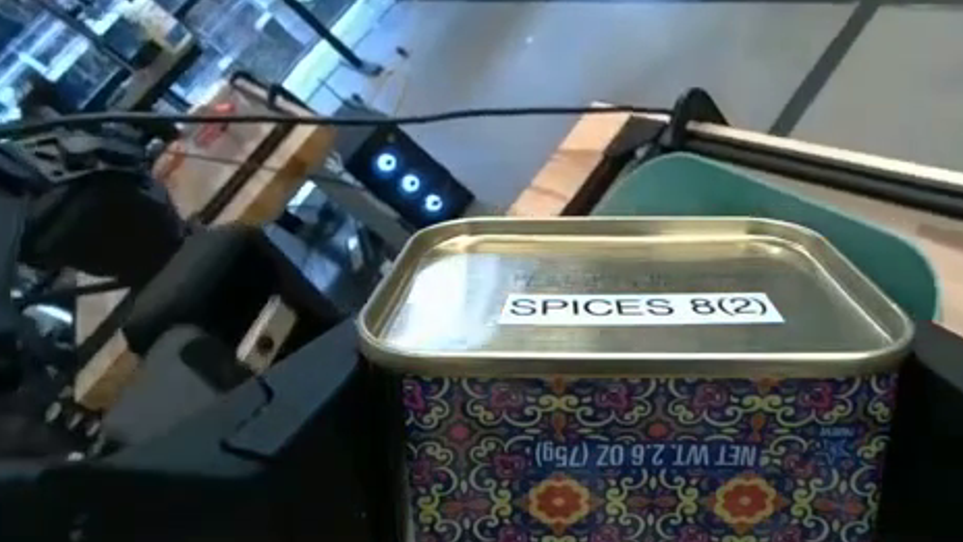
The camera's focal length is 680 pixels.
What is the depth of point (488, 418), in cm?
7.6
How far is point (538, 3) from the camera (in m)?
3.381
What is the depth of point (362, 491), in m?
0.075
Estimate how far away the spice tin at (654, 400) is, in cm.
7.7
